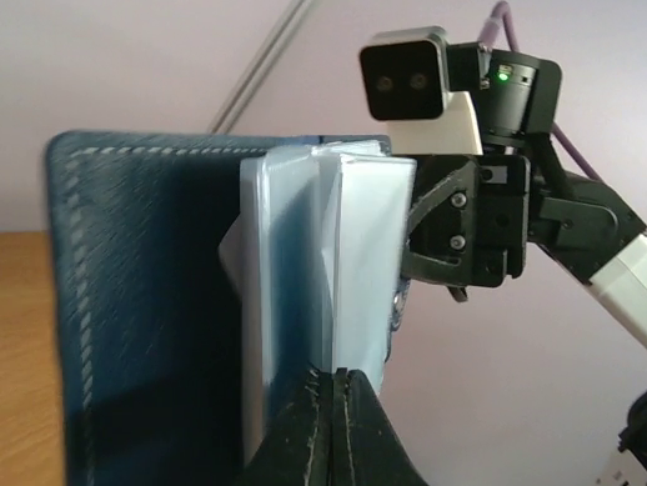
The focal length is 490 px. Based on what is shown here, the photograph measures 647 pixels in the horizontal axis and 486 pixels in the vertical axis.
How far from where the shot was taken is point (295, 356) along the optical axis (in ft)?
0.325

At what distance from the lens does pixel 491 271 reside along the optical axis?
24.8cm

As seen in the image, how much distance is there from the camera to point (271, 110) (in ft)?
2.892

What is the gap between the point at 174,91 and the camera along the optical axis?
2.530 ft

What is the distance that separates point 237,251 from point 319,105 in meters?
0.794

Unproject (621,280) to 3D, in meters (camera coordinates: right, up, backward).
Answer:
(0.203, -0.026, -0.330)

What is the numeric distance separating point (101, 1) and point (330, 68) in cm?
38.7

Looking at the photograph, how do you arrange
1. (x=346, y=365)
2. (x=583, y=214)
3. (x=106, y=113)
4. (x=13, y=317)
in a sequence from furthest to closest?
(x=106, y=113)
(x=13, y=317)
(x=583, y=214)
(x=346, y=365)

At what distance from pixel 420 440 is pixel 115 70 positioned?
73.9cm

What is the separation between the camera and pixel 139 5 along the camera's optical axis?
24.08 inches

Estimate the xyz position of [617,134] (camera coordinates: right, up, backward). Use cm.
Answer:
(42.8, 15.8, -69.5)

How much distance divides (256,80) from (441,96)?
0.692m

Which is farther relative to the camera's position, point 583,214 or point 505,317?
point 505,317

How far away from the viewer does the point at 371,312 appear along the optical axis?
112mm

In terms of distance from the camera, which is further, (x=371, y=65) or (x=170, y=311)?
(x=371, y=65)

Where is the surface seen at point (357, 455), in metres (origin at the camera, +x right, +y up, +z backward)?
(0.004, -0.027, -0.064)

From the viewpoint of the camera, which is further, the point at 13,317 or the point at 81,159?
the point at 13,317

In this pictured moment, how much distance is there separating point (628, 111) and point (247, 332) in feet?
2.550

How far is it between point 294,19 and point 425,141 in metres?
0.673

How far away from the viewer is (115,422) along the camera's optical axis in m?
0.089

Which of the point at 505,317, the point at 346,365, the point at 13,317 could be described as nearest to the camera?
the point at 346,365

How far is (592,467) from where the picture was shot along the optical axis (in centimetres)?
74.6

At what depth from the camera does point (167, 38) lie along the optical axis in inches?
27.02
